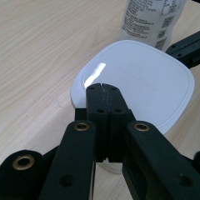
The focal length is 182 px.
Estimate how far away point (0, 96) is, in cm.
25.6
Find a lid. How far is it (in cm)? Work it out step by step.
Position in the image: (149, 78)
Endpoints: (82, 67), (189, 99)
Apparent size = sqrt((189 - 82)**2 + (99 - 67)**2) = 112 px
Real size ~ 7.0 cm
Distance from the camera = focal length * real size / apparent size = 182 * 7.0 / 112 = 11.4 cm
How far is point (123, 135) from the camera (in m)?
0.080
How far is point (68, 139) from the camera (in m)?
0.067
